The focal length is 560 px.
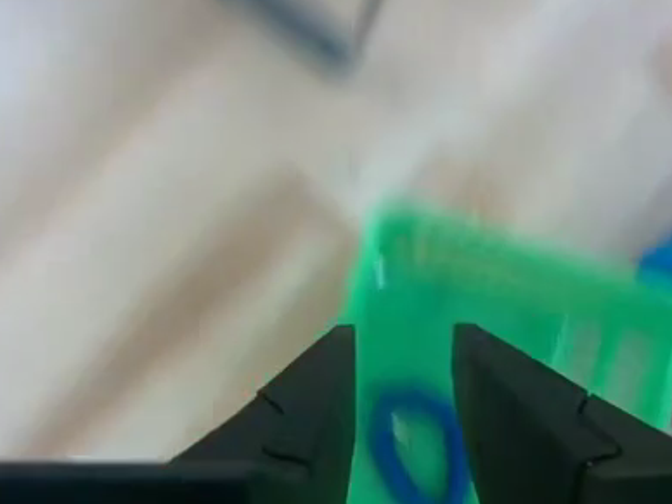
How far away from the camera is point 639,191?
0.24 m

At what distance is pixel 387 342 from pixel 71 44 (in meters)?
0.16

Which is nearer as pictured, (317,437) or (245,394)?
(317,437)

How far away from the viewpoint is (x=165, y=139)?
0.704 ft

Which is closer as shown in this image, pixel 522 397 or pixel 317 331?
pixel 522 397

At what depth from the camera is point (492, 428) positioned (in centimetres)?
8.3

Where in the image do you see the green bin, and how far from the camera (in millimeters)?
(525, 328), 223 millimeters

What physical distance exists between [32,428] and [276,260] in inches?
4.25

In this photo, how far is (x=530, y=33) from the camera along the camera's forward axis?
0.762 ft

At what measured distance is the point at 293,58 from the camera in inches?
8.68

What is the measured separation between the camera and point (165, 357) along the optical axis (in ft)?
0.70

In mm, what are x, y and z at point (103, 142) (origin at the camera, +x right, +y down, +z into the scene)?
(-87, -41, 212)

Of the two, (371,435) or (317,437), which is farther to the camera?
(371,435)

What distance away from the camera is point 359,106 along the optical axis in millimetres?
223

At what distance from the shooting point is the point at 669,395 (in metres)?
0.17

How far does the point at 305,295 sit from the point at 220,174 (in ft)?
0.19

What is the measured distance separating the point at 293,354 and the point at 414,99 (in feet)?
0.37

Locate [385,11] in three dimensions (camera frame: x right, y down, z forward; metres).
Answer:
(0.020, -0.097, 0.225)
